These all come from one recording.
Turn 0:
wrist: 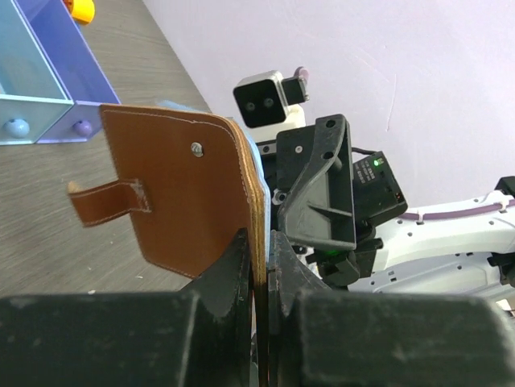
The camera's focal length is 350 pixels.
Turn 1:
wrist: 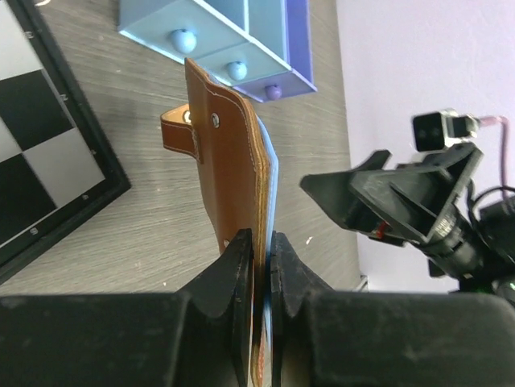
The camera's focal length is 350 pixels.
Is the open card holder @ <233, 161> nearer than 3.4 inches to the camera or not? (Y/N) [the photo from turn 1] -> N.
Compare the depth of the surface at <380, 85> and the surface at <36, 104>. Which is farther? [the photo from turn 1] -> surface at <380, 85>
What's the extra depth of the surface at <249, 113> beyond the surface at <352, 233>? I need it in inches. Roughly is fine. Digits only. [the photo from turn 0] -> 3
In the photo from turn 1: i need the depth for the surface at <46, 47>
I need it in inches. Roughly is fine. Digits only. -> 8
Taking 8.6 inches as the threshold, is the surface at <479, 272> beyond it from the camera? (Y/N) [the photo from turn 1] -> Y.
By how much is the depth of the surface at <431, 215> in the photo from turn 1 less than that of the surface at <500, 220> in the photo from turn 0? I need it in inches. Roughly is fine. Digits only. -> 4
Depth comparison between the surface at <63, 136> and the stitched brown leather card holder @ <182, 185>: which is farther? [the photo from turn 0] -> surface at <63, 136>
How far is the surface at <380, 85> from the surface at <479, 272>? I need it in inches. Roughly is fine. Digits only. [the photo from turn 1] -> 21
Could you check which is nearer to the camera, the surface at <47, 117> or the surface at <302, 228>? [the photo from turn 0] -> surface at <302, 228>
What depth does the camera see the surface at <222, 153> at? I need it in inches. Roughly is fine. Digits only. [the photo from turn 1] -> 6
